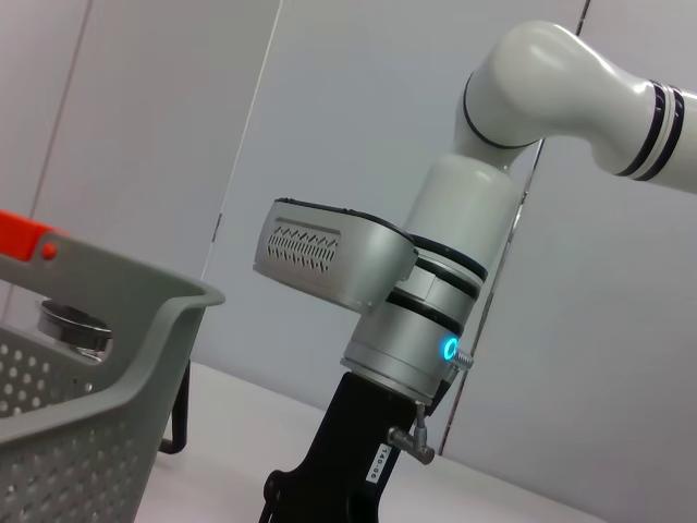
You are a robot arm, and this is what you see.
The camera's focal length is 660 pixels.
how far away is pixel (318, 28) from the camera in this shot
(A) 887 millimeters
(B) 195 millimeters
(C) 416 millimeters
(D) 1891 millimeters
(A)
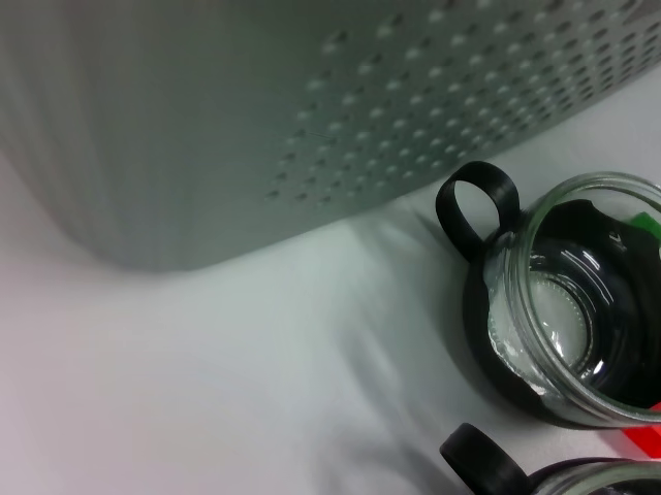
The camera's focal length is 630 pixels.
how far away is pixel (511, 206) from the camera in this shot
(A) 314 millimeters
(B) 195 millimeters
(B)
